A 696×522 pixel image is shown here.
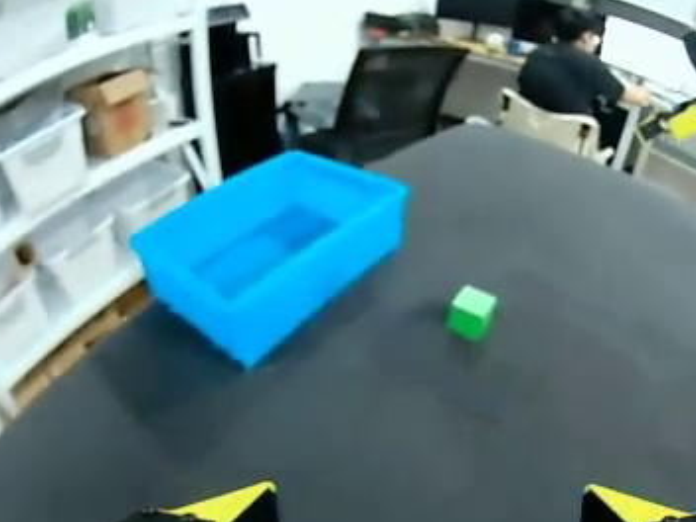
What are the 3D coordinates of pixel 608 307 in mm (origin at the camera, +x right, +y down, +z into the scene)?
(269, 41, 374)

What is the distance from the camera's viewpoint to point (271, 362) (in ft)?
1.073

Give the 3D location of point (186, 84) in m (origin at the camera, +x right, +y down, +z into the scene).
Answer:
(-0.735, -0.799, 1.646)

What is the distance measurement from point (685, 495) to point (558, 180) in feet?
1.770

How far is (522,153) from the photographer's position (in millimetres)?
715

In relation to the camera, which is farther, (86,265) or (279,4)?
(279,4)

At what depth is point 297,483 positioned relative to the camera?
24.2 centimetres

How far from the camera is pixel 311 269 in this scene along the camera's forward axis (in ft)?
1.125

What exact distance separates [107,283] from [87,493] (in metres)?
1.300

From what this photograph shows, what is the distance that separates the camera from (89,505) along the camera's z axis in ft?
0.729

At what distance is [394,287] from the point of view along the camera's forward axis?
0.399 meters

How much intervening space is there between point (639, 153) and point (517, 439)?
8.332ft

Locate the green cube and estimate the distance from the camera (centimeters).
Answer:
[471,311], 32.8 centimeters

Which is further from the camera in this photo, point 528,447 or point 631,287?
point 631,287

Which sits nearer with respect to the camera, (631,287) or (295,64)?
(631,287)

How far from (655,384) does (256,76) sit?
69.15 inches

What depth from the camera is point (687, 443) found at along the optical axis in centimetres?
23.3

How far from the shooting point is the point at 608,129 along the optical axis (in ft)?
6.385
